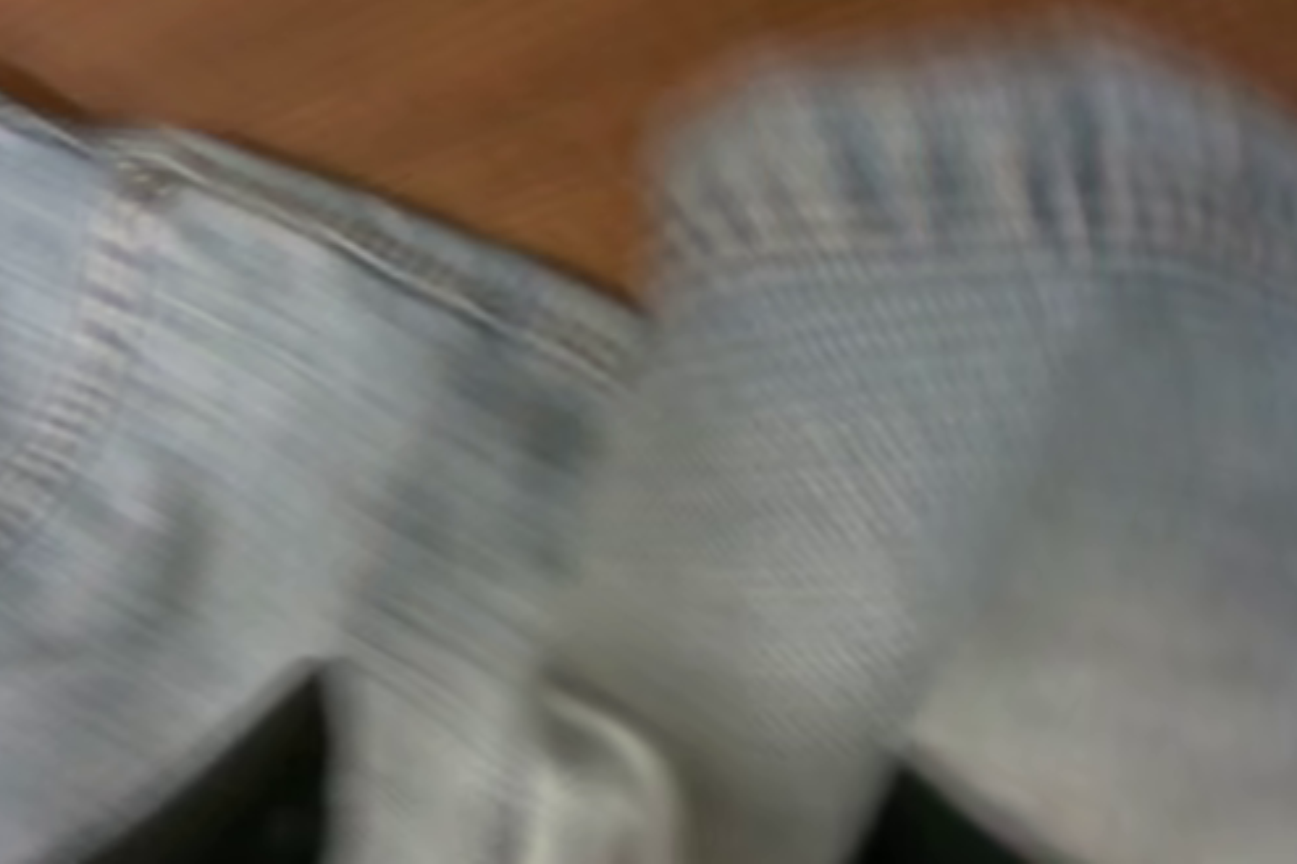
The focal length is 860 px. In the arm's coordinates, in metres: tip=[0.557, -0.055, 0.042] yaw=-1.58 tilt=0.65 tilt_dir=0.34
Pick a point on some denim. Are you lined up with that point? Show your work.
Denim: at (943, 500)
Where the gripper would land if it went straight down: (643, 650)
Error right in the image ≈ 0.048 m
Error up in the image ≈ 0.023 m
Image right, in the arm's axes = (cos(yaw), sin(yaw)) = (cos(-1.58), sin(-1.58)) = (-0.009, -1.000)
Image up, in the arm's axes = (-sin(yaw), cos(yaw)) = (1.000, -0.009)
Move = error right * image right + error up * image up = 0.048 * (-0.009, -1.000) + 0.023 * (1.000, -0.009) = (0.023, -0.048) m
New position = tip + move = (0.557, -0.055) + (0.023, -0.048) = (0.580, -0.103) m
Distance to move = sqrt(0.023^2 + (-0.048)^2) = 0.053 m
Lined up (within 0.02 m)? 0.053 >= 0.02, so no
